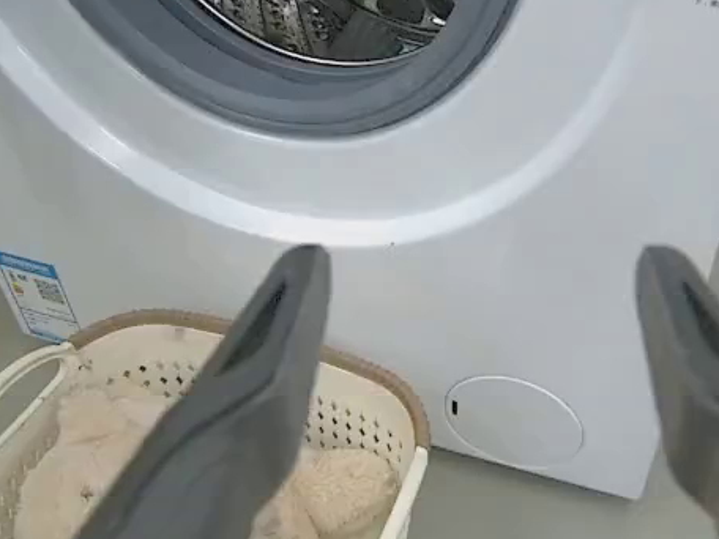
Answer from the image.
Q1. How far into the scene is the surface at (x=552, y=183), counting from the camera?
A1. Estimated at 18 inches.

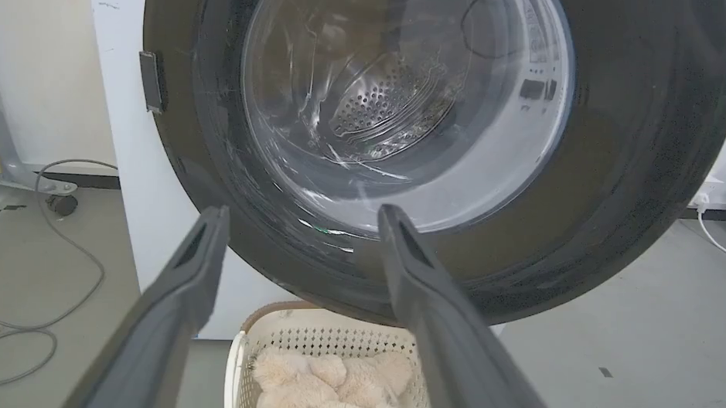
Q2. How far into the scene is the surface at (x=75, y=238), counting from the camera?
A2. Estimated at 32 inches.

